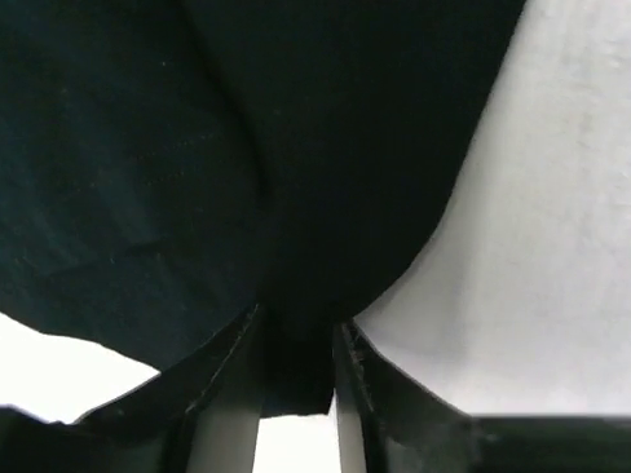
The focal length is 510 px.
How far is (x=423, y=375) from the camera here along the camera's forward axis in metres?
0.150

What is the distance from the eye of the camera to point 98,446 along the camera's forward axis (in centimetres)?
4.1

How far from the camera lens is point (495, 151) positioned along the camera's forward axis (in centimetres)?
10.9

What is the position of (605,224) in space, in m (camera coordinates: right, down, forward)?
(0.062, -0.003, 0.109)

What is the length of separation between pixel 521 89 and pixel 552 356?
0.230ft

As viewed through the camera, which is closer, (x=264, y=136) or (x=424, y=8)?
(x=424, y=8)

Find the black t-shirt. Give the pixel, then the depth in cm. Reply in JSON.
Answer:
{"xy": [163, 142], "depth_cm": 13.2}

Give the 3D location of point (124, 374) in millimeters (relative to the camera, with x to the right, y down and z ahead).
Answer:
(-80, 58, 210)

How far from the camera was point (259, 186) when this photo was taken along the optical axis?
130 millimetres

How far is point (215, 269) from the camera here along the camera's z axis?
0.149 metres

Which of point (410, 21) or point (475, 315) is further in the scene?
point (475, 315)

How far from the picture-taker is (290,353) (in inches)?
6.09

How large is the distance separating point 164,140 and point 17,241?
0.281 ft

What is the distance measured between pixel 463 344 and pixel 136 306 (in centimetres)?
10.9

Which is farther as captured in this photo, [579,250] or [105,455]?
[579,250]

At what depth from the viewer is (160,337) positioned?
178 mm

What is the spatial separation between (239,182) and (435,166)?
1.93 inches

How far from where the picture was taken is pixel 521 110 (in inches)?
4.07
